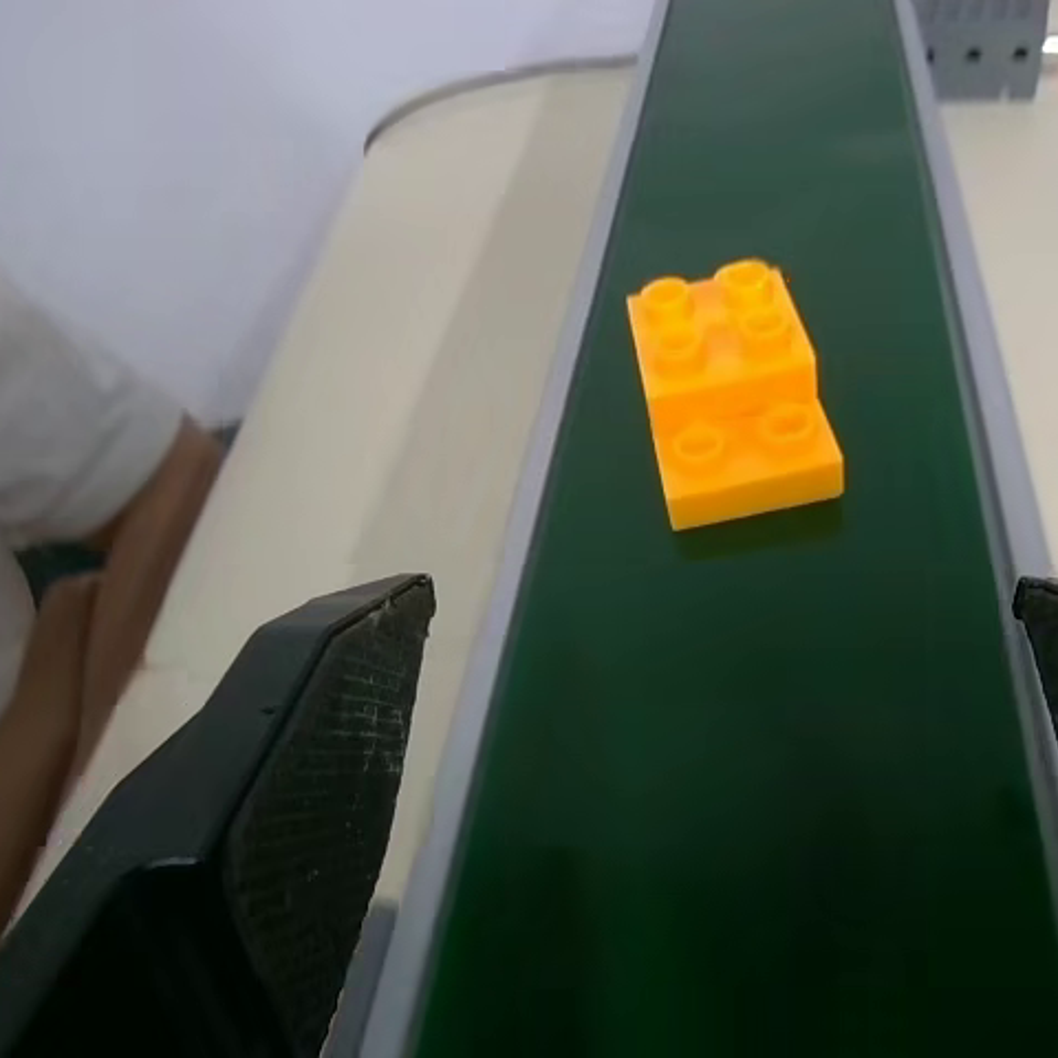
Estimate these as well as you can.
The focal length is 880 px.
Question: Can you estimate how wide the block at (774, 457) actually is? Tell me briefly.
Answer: It's about 2 cm across.

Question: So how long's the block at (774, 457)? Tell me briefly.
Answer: I'd put the block at (774, 457) at 3 cm.

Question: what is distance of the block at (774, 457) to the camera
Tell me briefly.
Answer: The depth is 15 cm.

